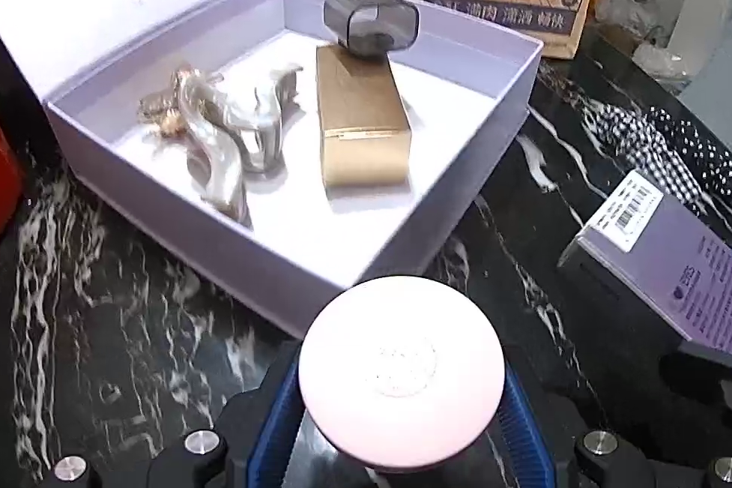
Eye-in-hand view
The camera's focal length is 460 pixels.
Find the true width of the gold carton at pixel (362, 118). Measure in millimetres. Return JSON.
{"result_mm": 44}
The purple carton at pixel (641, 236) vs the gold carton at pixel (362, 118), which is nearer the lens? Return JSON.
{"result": "purple carton"}
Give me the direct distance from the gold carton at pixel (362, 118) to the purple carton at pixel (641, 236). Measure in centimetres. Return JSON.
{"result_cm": 14.8}
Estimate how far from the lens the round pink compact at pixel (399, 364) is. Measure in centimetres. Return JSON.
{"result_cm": 10.5}
